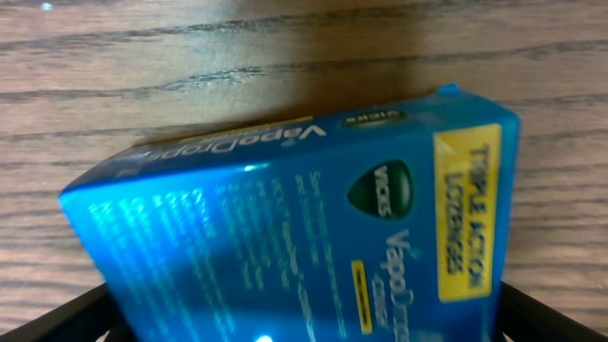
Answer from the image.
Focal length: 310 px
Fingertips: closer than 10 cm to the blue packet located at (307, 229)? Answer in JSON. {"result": true}
